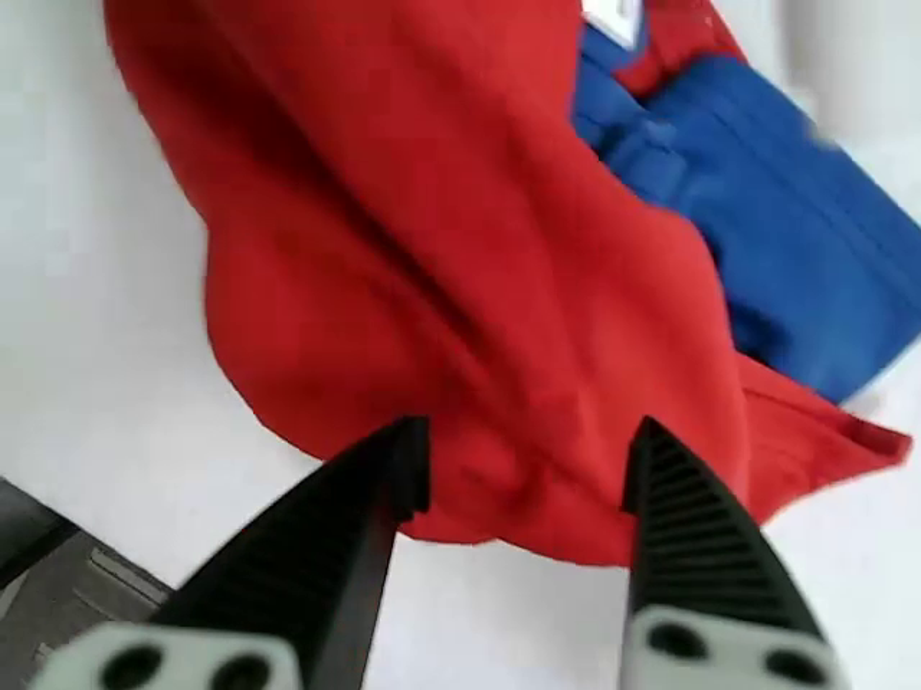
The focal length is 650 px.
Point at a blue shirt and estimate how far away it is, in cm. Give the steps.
Location: (777, 245)
Opposite edges: (583, 42), (896, 355)
Span in the image = sqrt((896 - 583)**2 + (355 - 42)**2) = 443 px
Real span ~ 13.8 cm
Depth = focal length * real span / span in the image = 650 * 13.8 / 443 = 20.2 cm
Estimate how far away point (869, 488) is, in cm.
22.7
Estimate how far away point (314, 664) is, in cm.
7.7
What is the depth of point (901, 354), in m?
0.21
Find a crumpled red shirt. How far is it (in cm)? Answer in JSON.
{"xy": [432, 258], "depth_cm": 18.5}
